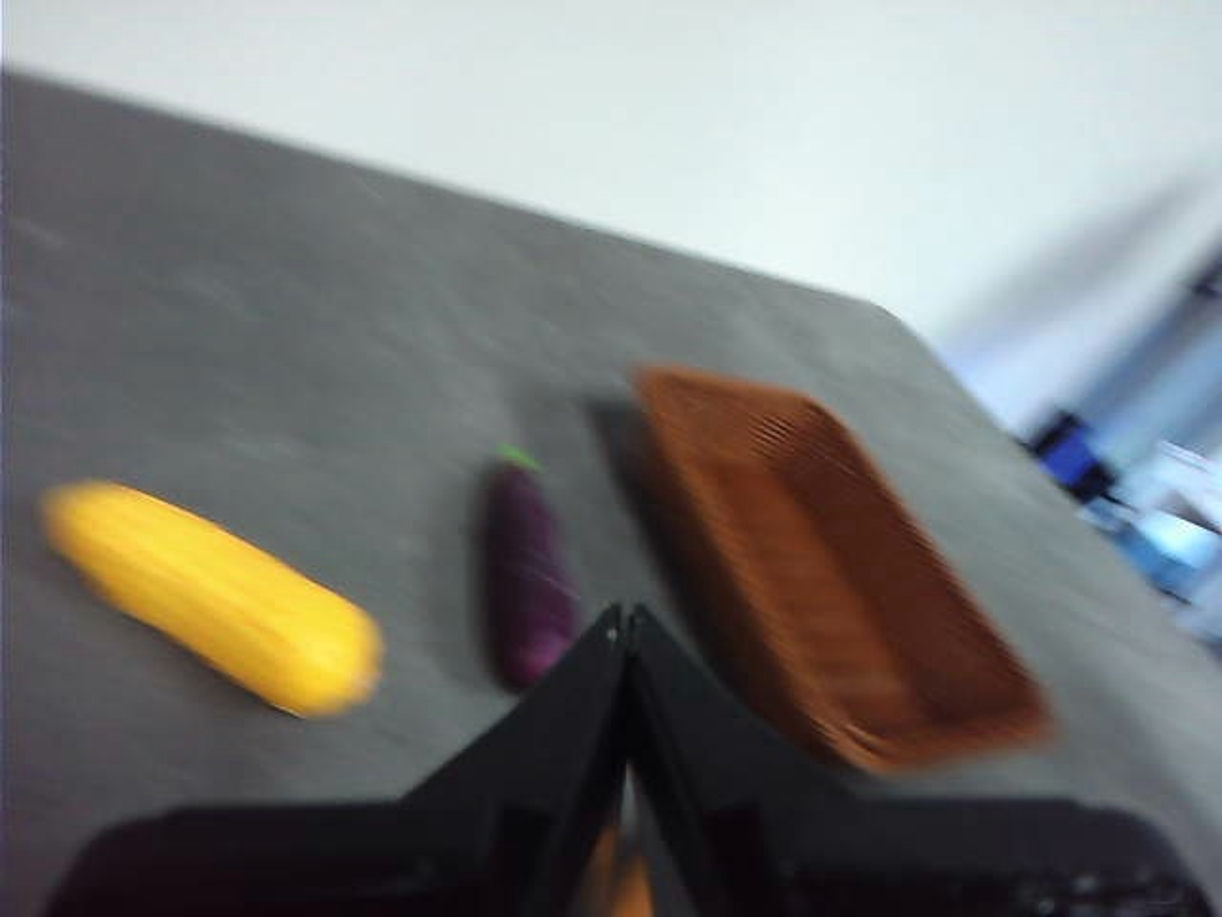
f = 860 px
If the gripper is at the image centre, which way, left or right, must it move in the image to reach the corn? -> Left
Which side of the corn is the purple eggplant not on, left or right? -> Left
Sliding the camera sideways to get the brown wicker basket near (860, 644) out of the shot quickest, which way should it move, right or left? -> Left
